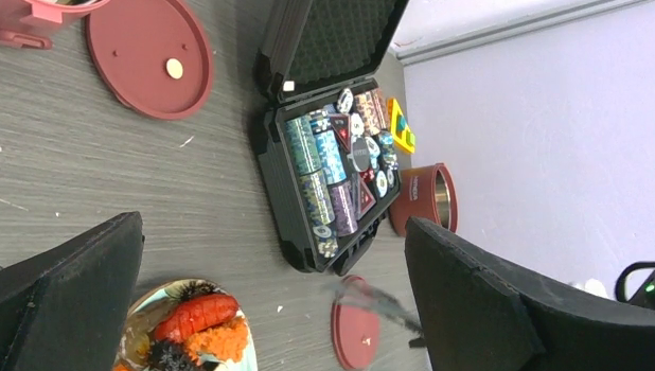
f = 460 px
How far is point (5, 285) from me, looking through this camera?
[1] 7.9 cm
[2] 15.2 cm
1
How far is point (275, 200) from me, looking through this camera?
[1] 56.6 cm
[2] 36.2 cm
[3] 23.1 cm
1
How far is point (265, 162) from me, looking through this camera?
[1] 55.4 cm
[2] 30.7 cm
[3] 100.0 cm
1
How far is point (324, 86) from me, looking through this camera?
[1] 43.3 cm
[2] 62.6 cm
2
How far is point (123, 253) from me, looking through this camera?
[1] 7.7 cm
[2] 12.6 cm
2
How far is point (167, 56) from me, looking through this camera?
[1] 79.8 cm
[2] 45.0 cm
2
